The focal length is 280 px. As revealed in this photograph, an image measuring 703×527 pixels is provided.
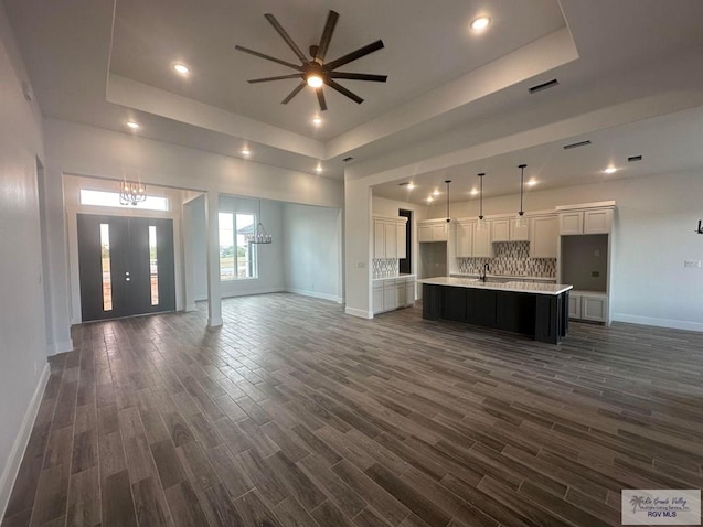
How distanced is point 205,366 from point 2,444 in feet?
6.57

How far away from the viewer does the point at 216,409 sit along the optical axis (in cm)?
278

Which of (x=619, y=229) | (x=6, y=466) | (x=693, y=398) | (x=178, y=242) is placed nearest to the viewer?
(x=6, y=466)

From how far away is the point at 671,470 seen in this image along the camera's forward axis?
6.62ft

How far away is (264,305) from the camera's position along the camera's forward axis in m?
8.05

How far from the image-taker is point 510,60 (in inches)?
133

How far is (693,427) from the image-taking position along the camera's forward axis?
2.48m

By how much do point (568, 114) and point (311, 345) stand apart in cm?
481

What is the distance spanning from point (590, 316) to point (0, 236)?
866cm

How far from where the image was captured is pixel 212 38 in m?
3.17

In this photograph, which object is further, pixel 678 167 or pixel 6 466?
pixel 678 167

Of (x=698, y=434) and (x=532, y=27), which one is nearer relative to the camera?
(x=698, y=434)

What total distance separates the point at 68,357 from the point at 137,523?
3.90 metres

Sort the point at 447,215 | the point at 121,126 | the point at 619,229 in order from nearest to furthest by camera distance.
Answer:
1. the point at 121,126
2. the point at 619,229
3. the point at 447,215

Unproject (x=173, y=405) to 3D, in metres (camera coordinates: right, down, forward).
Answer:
(-1.80, 1.44, 2.87)

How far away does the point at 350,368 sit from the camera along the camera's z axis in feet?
12.2

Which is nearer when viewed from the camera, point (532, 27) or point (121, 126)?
point (532, 27)

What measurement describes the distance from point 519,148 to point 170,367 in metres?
5.66

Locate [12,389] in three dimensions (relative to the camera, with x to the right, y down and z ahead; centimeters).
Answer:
(-256, 96, 214)

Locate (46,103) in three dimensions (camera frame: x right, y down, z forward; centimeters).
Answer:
(-409, -216, 380)

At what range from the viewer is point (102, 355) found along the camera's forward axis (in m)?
4.27

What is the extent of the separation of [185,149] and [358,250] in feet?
13.3

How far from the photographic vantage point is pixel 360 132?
213 inches
